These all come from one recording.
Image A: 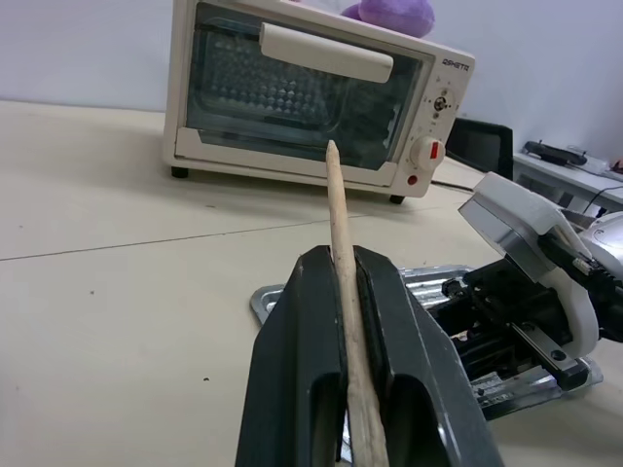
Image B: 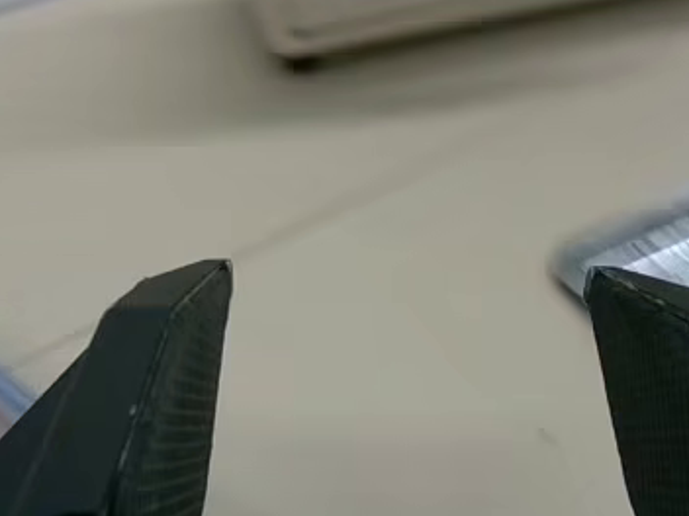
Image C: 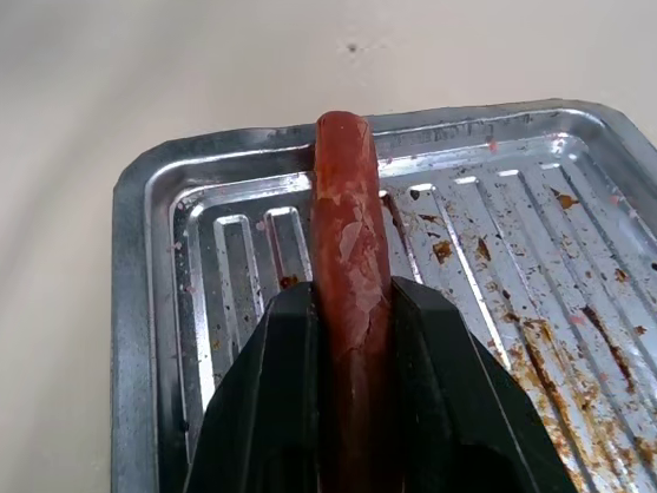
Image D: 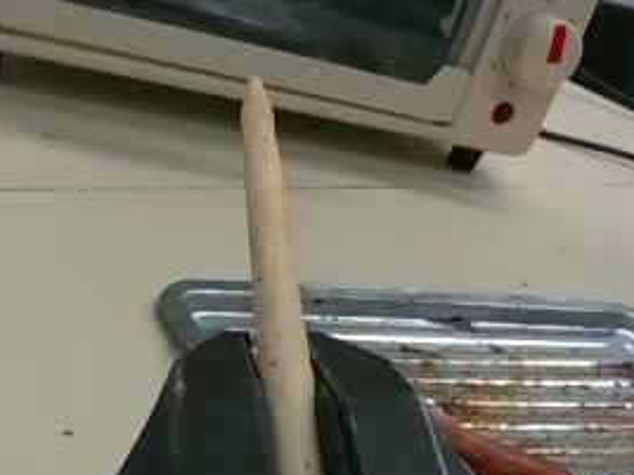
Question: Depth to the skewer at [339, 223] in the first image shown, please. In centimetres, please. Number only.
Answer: 10.2

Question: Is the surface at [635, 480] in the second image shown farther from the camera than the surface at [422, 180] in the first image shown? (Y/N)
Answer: N

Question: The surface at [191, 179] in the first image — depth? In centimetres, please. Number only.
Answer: 42.6

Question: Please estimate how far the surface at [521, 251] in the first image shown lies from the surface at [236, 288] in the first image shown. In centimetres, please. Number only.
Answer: 17.9

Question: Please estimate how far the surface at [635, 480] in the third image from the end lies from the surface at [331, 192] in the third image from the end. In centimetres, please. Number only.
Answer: 26.5

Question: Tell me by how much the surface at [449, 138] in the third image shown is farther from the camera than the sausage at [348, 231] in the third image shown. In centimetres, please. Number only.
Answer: 3.5

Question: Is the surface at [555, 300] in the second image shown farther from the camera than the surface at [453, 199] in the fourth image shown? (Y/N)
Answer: N

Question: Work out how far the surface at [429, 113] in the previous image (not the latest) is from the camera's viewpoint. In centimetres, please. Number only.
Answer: 13.2

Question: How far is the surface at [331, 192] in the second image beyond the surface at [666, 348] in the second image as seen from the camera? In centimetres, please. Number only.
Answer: 26.5

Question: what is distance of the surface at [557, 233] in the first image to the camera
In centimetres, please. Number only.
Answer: 16.8

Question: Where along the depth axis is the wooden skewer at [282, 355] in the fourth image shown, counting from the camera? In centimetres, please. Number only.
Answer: 8.5

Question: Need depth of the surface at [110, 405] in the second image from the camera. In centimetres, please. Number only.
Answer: 6.7

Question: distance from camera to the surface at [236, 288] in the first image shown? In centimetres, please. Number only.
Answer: 27.1

